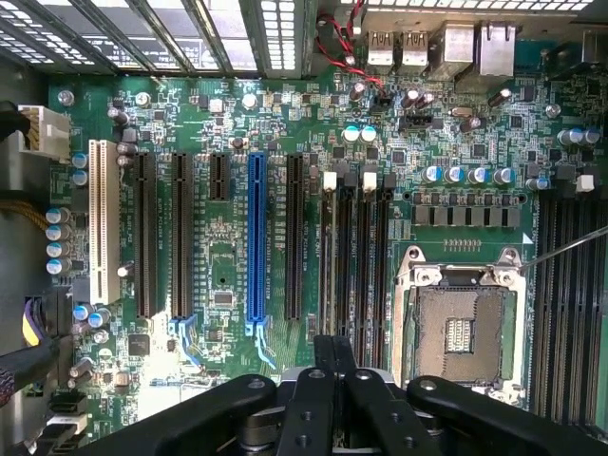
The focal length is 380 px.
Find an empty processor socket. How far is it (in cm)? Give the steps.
Position in the image: (463, 328)
Edges: (418, 329), (501, 337)
Size in the image = √((501 - 418)² + (337 - 329)²) = 83 px
Real size ≈ 4.9 cm
Distance = focal length × real size / size in the image = 380 × 4.9 / 83 = 22.4 cm
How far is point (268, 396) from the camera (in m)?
0.10
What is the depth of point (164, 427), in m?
0.08
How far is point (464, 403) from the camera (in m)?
0.09
